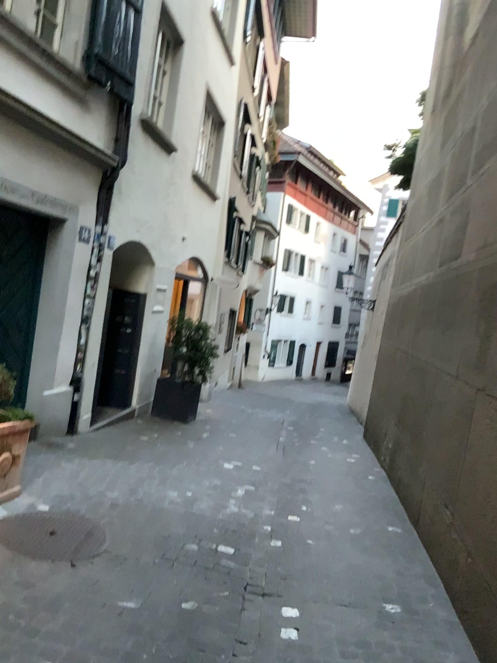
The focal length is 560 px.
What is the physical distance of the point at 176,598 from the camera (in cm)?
289

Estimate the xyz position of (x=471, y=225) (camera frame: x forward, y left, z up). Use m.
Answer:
(4.57, -1.84, 0.81)

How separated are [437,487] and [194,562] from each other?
1870 millimetres

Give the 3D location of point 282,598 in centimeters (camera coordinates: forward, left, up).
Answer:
(310, -19, -153)

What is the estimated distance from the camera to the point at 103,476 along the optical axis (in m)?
4.72

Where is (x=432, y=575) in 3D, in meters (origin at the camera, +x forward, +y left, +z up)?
(3.69, -1.23, -1.67)

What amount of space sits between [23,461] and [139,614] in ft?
8.25

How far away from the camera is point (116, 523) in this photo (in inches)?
148

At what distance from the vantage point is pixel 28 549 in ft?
10.3

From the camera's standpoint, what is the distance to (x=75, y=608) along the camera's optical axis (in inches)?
103

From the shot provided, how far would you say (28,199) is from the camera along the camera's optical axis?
15.6 feet

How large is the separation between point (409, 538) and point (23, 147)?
446 cm

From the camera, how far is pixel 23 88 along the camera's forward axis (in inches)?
171

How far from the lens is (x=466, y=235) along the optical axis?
469 centimetres

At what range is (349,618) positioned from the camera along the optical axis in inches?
116

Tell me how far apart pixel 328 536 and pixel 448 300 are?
2.26m
